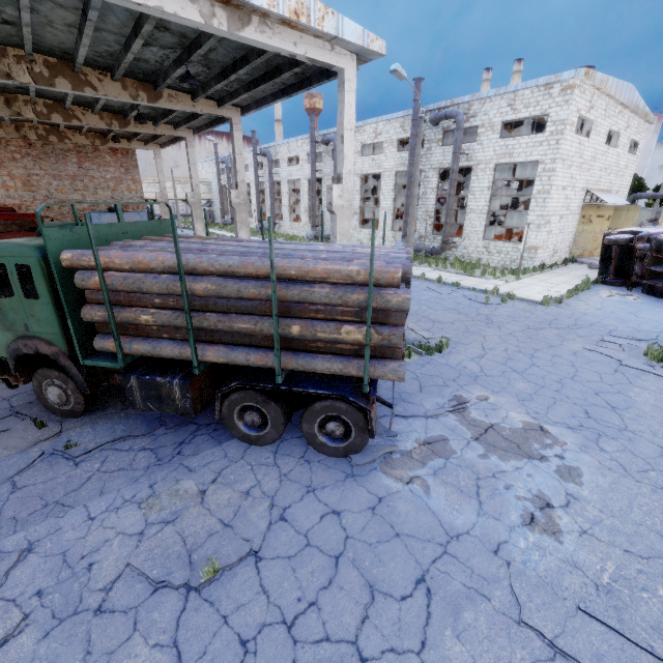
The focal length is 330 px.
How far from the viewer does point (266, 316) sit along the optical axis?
529 centimetres

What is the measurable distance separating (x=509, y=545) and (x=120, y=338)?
700 cm

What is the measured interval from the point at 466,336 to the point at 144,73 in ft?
45.8

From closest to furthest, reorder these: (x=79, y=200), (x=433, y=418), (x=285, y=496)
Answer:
1. (x=285, y=496)
2. (x=433, y=418)
3. (x=79, y=200)

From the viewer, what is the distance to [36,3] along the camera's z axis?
7.40 m

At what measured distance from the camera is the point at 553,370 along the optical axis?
31.0 ft

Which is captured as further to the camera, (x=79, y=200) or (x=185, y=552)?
(x=79, y=200)

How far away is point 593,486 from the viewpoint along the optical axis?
561 cm

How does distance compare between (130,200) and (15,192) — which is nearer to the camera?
(15,192)

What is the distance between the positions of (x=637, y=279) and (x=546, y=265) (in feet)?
19.5

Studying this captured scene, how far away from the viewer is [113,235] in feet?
21.6

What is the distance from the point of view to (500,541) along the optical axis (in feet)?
15.4

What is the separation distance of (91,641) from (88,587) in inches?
26.2

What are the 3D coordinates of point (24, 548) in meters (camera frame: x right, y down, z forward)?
(-4.21, 2.97, 4.54)

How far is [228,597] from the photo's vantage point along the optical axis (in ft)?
13.1

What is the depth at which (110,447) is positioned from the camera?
641 cm

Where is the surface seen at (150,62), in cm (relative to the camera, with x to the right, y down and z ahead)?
(-547, -814, 1004)

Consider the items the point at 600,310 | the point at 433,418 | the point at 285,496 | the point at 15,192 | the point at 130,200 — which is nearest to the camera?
the point at 285,496

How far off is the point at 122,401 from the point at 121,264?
4.08 meters

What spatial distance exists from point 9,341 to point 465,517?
8.95 metres

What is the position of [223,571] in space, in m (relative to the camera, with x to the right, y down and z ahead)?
(-1.40, 3.09, 4.28)

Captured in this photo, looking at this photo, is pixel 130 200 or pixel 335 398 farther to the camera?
pixel 130 200

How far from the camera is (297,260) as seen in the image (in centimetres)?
482
